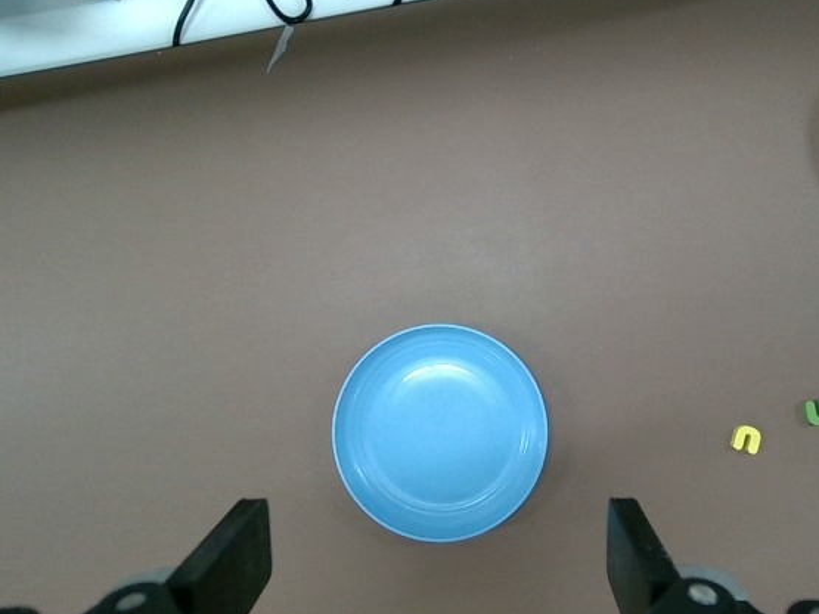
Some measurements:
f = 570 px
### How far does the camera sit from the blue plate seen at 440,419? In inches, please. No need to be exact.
Approx. 21 inches.

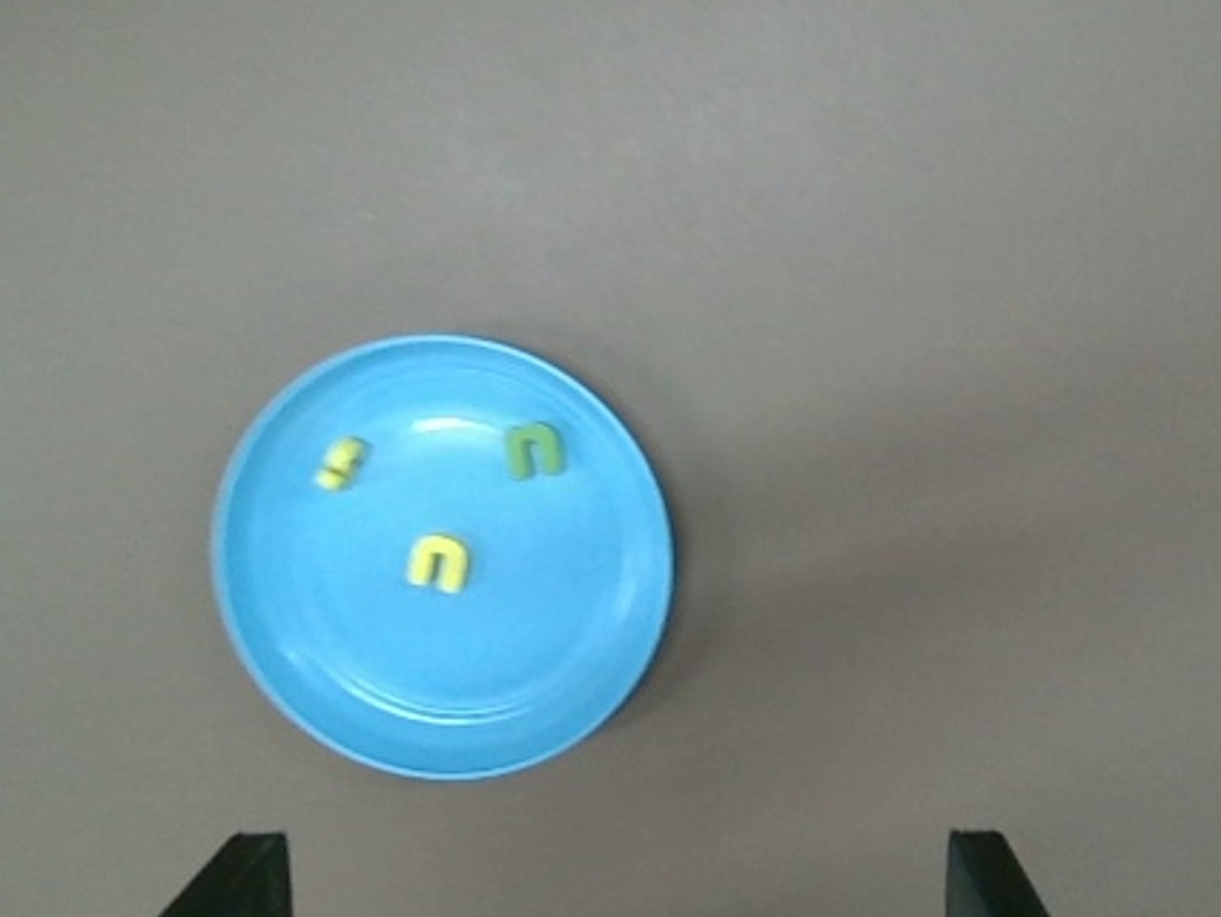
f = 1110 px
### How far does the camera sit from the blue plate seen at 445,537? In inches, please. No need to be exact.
Approx. 19 inches.

